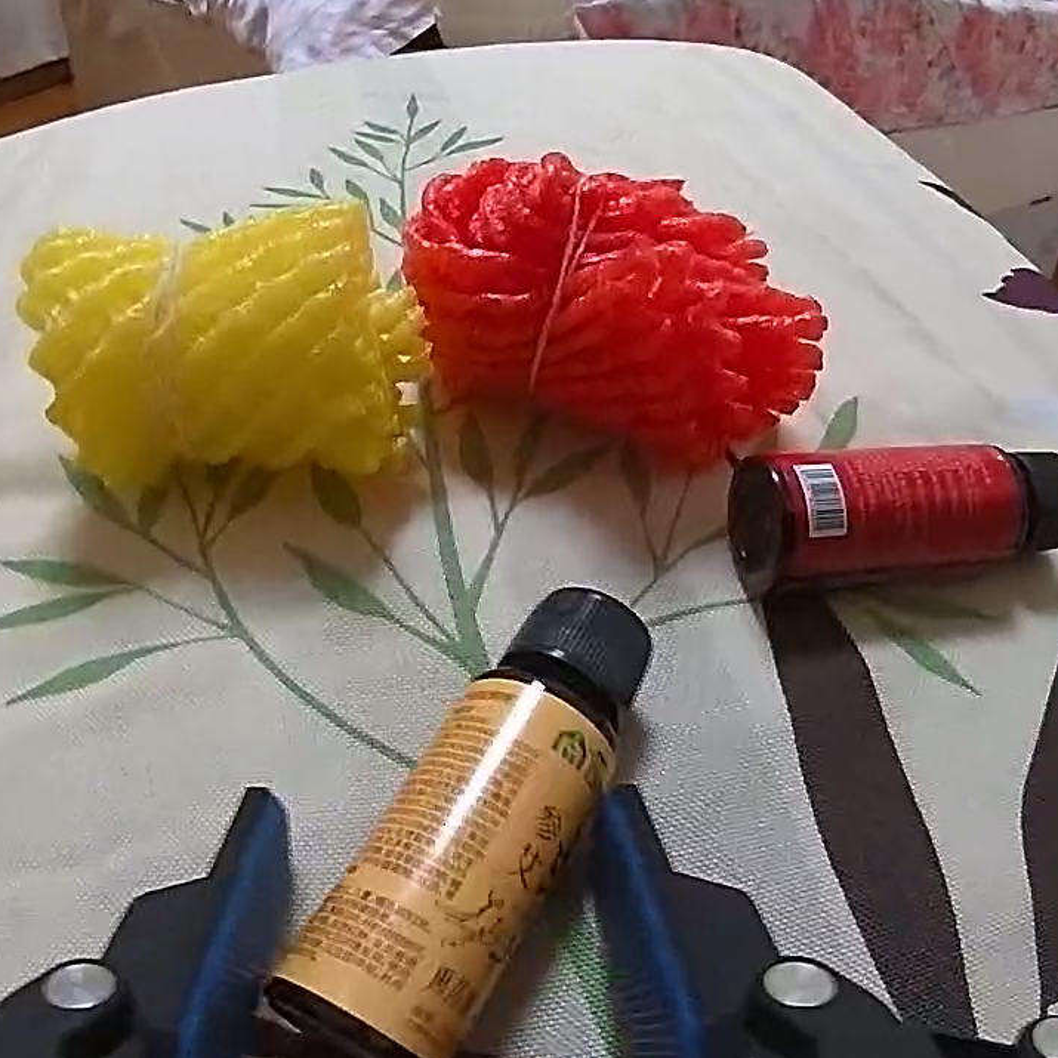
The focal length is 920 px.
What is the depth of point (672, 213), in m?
0.160
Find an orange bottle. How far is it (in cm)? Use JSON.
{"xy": [465, 863], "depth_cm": 10.2}
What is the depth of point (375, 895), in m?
0.099
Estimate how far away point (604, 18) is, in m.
0.562
